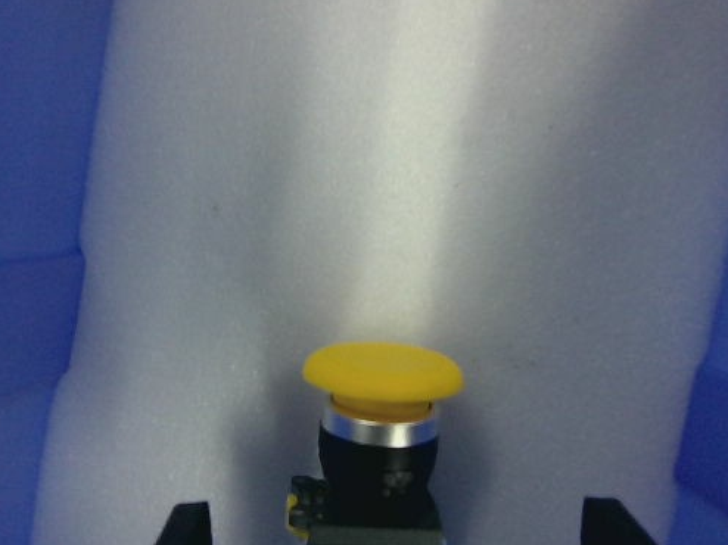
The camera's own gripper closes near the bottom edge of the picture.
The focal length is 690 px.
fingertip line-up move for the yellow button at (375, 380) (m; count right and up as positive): -0.004, 0.031
